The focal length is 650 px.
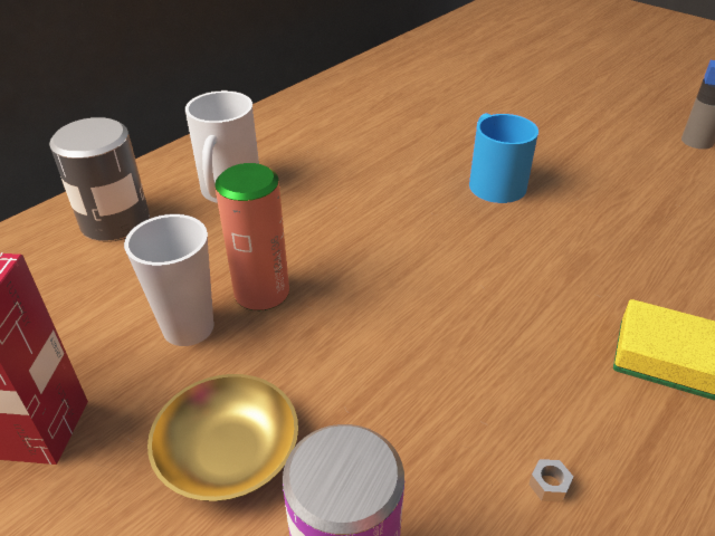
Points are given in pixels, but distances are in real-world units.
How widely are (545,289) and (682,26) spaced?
0.768m

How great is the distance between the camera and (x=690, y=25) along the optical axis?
113.9 centimetres

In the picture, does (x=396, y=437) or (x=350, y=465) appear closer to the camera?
(x=350, y=465)

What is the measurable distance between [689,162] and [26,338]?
75.3 centimetres

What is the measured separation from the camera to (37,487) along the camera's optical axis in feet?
1.568

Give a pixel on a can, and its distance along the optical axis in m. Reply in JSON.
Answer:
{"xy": [101, 178], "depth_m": 0.638}

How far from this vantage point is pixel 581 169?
31.32 inches

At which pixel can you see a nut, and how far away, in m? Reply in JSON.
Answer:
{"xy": [555, 472], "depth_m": 0.479}

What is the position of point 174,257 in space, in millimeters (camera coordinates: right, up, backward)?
(-161, 9, -575)

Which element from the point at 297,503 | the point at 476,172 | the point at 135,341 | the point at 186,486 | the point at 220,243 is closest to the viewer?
the point at 297,503

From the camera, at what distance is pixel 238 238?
1.814ft

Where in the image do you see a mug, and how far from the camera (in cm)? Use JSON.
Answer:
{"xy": [220, 135], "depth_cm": 68.5}

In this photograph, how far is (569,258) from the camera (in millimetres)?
670

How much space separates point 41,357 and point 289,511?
9.03 inches

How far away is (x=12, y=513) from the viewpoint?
1.519ft

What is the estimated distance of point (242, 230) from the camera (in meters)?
0.546

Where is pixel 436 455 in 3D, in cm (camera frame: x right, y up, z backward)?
(6.0, -14.3, -49.8)

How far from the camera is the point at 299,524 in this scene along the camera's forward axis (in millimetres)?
340

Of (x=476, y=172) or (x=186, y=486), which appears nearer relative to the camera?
(x=186, y=486)

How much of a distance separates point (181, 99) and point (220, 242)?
1.287 ft
